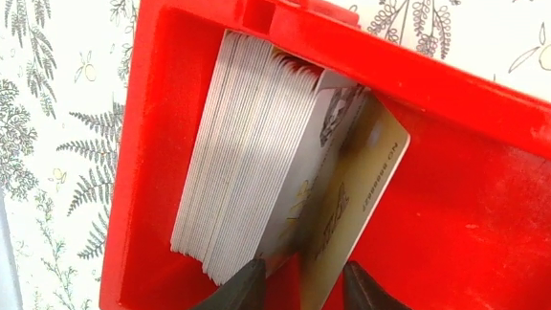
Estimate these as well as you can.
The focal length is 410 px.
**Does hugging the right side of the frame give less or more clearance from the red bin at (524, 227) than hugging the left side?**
less

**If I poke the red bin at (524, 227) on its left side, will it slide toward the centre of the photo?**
no

